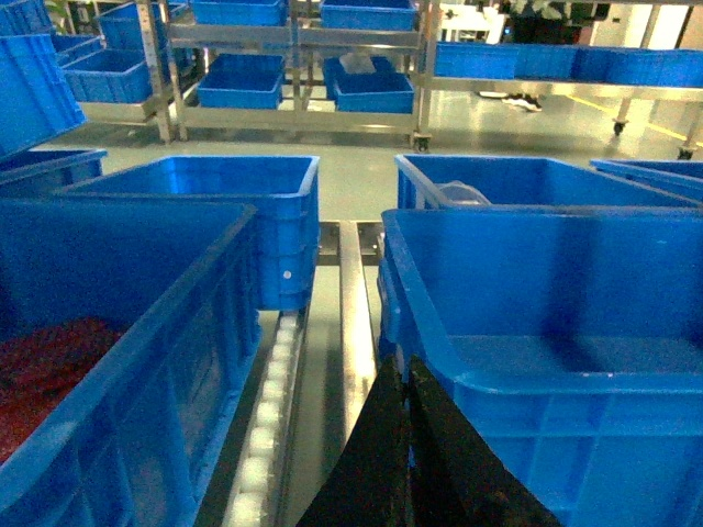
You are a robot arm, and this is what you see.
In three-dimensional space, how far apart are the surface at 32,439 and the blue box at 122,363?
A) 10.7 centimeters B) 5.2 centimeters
B)

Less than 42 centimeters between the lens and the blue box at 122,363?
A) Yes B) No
A)

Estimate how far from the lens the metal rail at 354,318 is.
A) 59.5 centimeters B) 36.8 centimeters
A)

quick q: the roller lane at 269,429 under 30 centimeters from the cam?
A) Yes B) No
B)

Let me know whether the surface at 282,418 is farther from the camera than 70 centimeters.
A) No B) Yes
A)

